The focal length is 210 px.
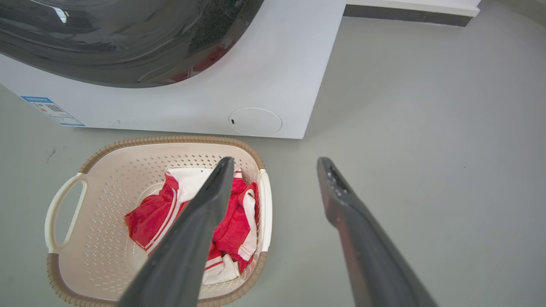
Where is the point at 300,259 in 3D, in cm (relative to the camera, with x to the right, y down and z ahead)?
(6.1, 21.4, 40.9)

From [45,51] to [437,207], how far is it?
0.760m

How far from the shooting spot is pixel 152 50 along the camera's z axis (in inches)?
10.26

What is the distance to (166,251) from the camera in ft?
0.202

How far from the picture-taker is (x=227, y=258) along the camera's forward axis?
353 millimetres

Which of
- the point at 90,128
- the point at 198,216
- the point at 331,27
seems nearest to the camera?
the point at 198,216

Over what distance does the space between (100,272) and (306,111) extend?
0.445 metres

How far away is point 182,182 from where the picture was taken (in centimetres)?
43.2

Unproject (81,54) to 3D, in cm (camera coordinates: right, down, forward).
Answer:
(-26.3, -13.5, 28.1)

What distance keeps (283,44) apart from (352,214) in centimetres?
26.9

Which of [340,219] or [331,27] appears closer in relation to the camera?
[340,219]

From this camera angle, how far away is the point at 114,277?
12.90 inches

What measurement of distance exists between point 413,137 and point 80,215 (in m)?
0.727

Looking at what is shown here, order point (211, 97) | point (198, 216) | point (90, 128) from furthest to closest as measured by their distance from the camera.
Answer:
1. point (90, 128)
2. point (211, 97)
3. point (198, 216)

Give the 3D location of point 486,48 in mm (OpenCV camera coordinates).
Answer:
(799, -377, 718)

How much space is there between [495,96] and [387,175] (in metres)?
0.496

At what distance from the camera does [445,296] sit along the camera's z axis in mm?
374

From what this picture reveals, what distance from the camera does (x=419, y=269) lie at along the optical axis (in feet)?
1.297

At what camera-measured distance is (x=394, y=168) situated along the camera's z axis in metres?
0.500

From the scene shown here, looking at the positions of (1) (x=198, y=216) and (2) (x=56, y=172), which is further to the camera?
(2) (x=56, y=172)

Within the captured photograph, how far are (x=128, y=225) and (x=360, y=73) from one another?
733mm

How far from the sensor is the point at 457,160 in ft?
1.674

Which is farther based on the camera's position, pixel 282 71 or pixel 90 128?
pixel 90 128
